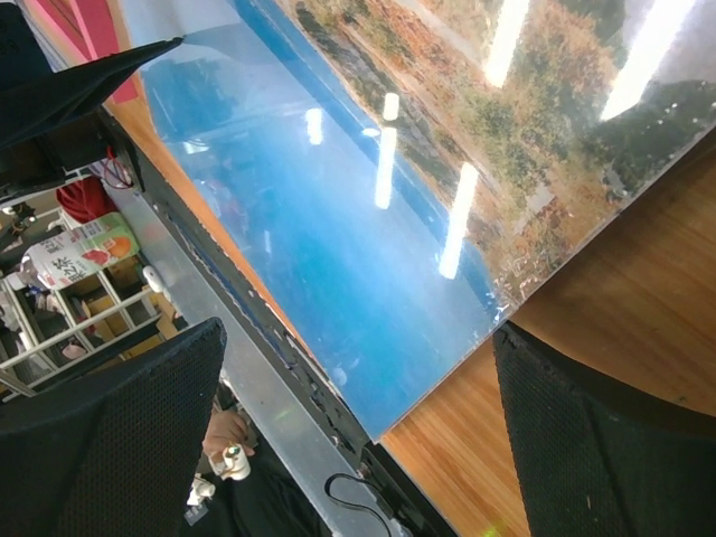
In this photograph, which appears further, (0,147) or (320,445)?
(320,445)

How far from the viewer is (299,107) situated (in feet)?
0.629

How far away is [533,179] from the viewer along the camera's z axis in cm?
11.6

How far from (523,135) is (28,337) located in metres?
5.039

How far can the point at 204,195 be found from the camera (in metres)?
0.378

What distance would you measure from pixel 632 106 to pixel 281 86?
0.140 m

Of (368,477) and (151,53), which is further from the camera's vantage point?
(368,477)

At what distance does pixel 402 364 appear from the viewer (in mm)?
235

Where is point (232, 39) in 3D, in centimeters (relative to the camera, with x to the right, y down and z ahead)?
(-5.4, -9.9, 20.9)

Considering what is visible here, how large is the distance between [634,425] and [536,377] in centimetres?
3.9

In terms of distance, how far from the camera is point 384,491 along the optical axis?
37.4cm

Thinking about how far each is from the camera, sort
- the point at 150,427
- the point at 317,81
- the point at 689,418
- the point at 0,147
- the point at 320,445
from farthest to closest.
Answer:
the point at 320,445, the point at 0,147, the point at 317,81, the point at 150,427, the point at 689,418

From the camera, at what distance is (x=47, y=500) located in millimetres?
71

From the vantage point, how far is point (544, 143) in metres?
0.108

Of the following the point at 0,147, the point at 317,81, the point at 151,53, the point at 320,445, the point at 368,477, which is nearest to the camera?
the point at 317,81

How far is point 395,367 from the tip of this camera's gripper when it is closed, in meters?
0.102

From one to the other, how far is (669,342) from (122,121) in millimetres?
531

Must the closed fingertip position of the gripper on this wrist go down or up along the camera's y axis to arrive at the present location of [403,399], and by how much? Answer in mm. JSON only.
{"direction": "down", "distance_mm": 51}

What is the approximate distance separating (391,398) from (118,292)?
473.1 cm

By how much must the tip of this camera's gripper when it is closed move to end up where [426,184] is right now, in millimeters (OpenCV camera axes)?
(21, -45, 1)

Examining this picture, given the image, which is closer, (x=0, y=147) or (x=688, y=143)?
(x=688, y=143)

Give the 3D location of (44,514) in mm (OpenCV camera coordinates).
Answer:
(-45, 35, 71)

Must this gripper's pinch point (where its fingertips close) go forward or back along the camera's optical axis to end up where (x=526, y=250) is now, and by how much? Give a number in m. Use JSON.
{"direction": "back", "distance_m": 0.020}

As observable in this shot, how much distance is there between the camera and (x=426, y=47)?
123 mm

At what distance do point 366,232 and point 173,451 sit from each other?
112 mm

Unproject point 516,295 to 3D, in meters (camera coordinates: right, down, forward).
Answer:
(0.048, 0.008, 0.142)

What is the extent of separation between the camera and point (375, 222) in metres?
0.189
